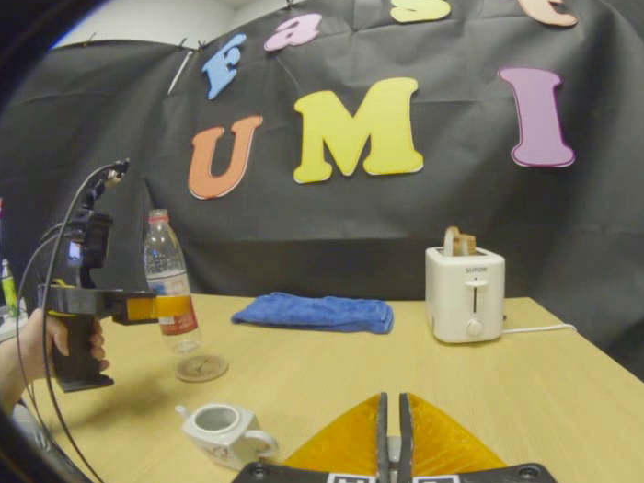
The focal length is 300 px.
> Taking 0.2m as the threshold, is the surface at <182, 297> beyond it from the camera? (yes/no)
yes
